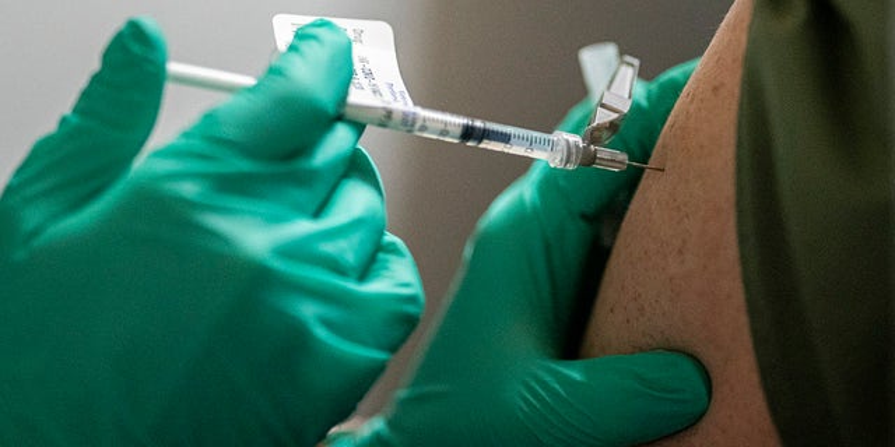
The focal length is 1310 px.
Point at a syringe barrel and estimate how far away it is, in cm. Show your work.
Position in the image: (456, 129)
Endpoints: (344, 109), (557, 148)
Size in pixels = sqrt((557 - 344)**2 + (148 - 109)**2) = 217 px
Physical size ~ 5.9 cm
Depth = focal length * physical size / size in pixels = 1310 * 5.9 / 217 = 35.6 cm
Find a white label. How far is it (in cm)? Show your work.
Position in the image: (365, 59)
Endpoints: (277, 14), (411, 99)
Size in pixels = sqrt((411 - 277)**2 + (99 - 14)**2) = 159 px
Physical size ~ 4.5 cm
Depth = focal length * physical size / size in pixels = 1310 * 4.5 / 159 = 37.1 cm
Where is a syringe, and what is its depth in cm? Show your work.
Position in the image: (441, 125)
Endpoints: (168, 70), (650, 166)
Size in pixels = sqrt((650 - 168)**2 + (166 - 70)**2) = 491 px
Physical size ~ 13.6 cm
Depth = focal length * physical size / size in pixels = 1310 * 13.6 / 491 = 36.3 cm
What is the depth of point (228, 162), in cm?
32.9
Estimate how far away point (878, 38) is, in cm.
33.3
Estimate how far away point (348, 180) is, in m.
0.360
